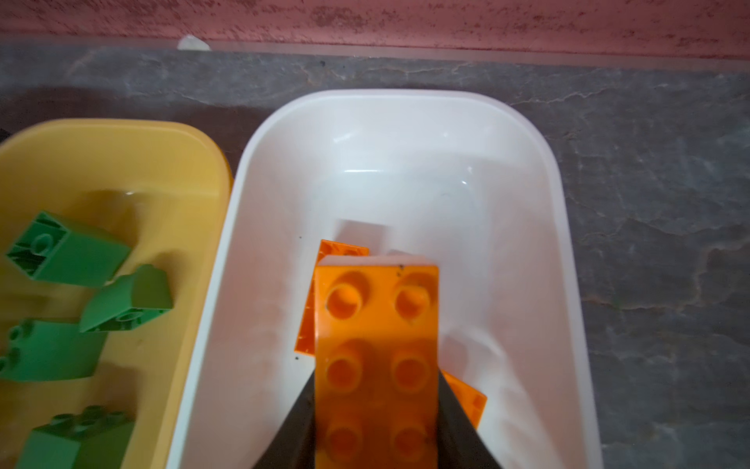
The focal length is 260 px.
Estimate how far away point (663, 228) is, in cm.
18.0
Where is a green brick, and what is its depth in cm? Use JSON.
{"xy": [63, 251], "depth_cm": 16.1}
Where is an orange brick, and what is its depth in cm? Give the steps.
Pixel: (376, 295)
Edges: (316, 362), (436, 362)
Apparent size = 436 − 316 = 120 px
Physical size ≈ 2.9 cm
Distance = focal length × physical size / apparent size = 260 × 2.9 / 120 = 6.3 cm
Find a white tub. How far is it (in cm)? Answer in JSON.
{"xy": [425, 173], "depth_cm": 19.4}
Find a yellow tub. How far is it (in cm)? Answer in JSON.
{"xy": [139, 178], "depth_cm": 20.1}
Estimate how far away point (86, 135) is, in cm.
16.4
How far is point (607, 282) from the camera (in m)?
0.173
